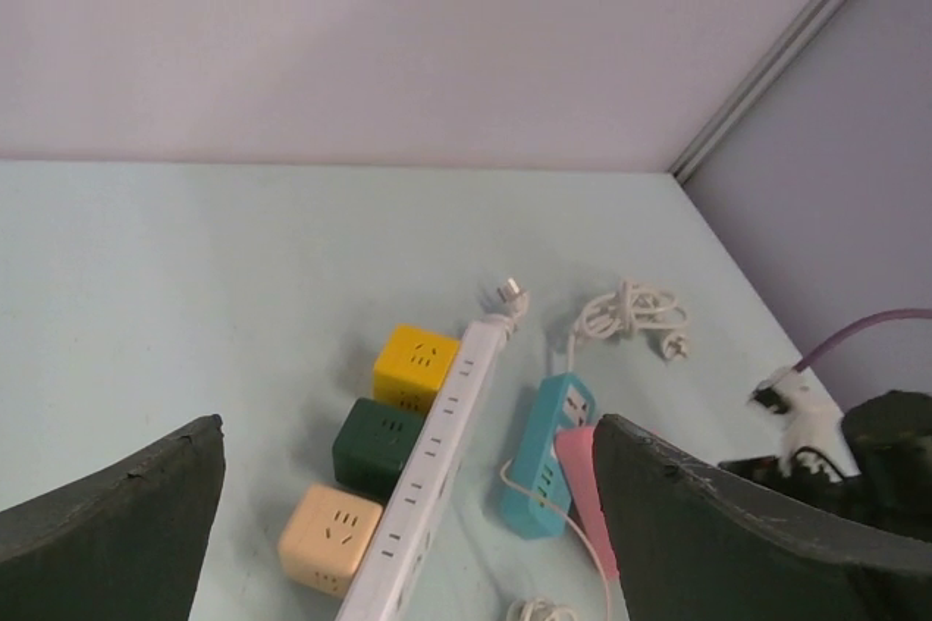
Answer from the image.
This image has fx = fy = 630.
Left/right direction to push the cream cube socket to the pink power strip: right.
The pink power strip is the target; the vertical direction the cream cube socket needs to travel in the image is up.
